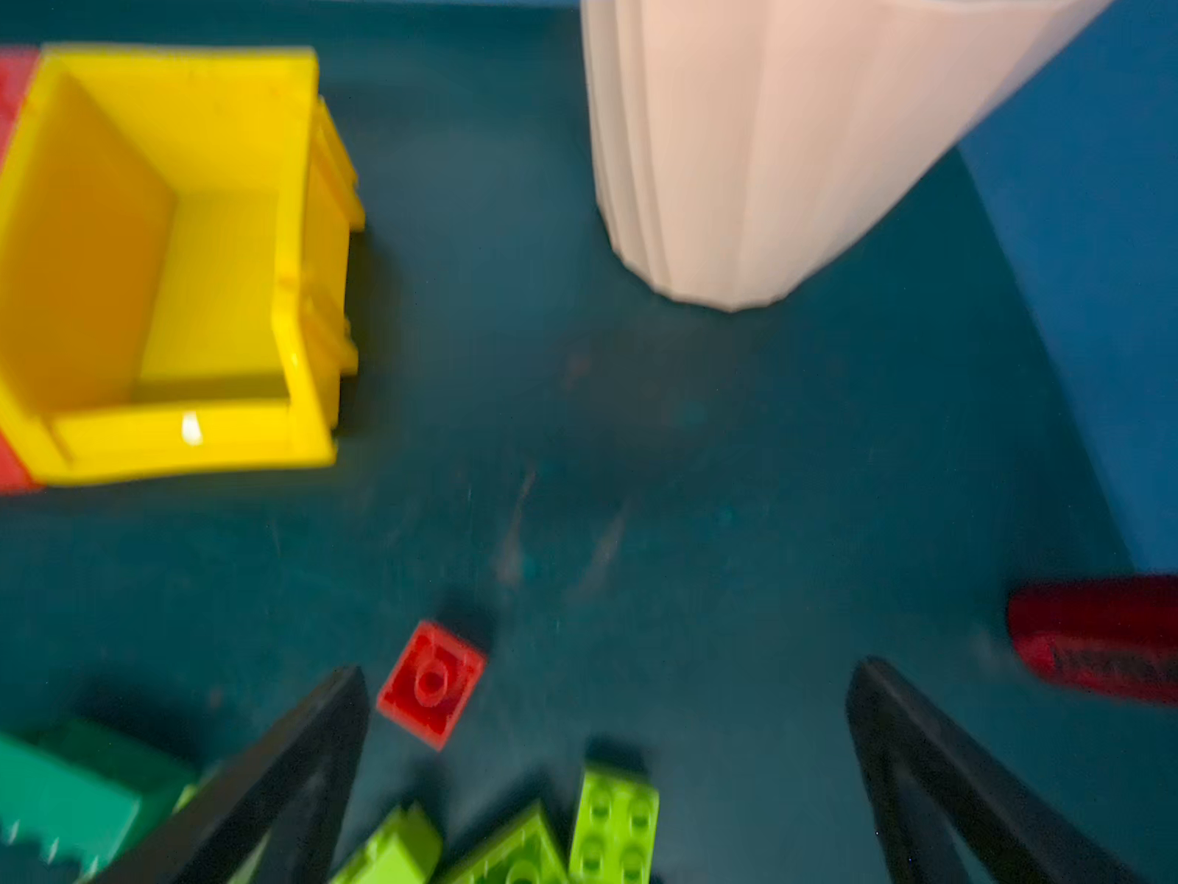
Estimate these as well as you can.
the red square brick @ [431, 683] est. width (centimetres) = 3.5
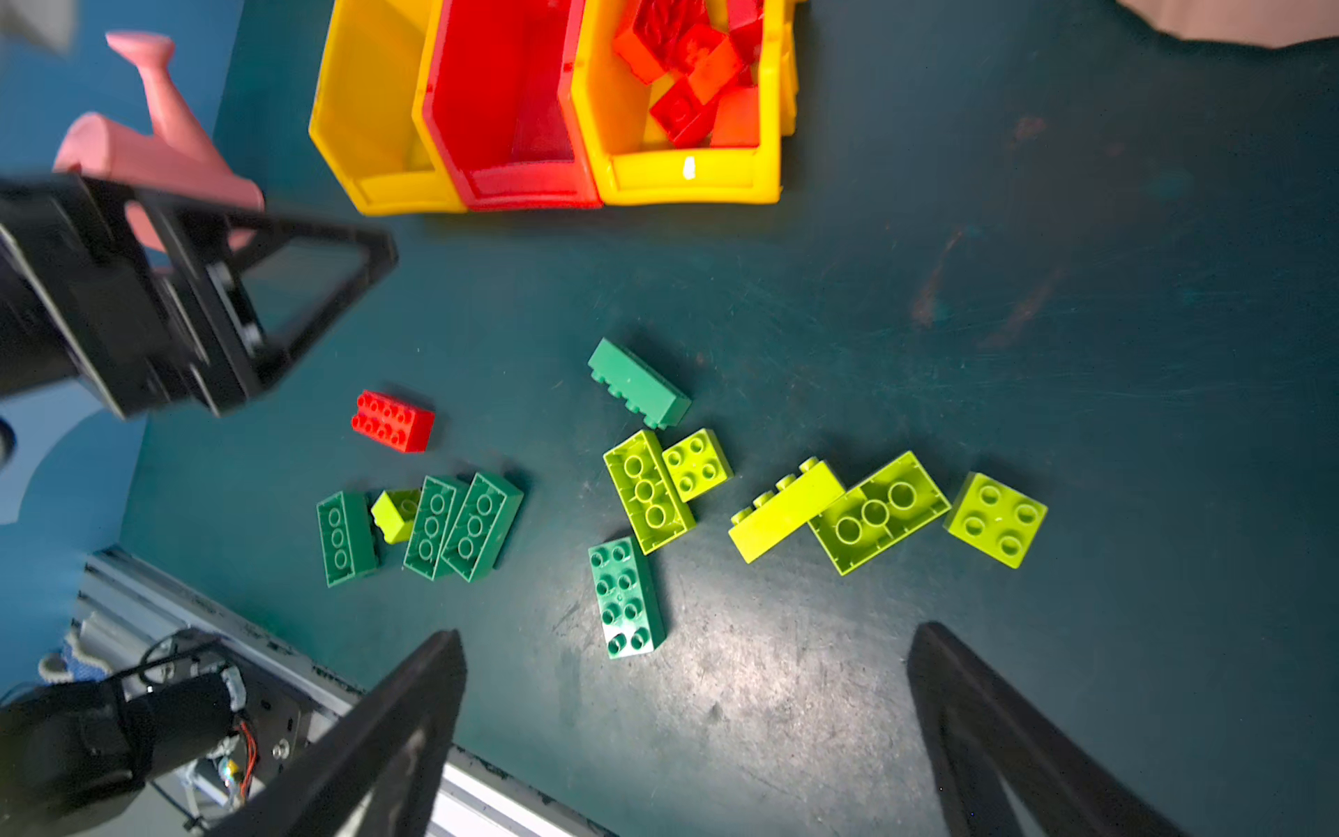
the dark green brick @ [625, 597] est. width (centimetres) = 3.7
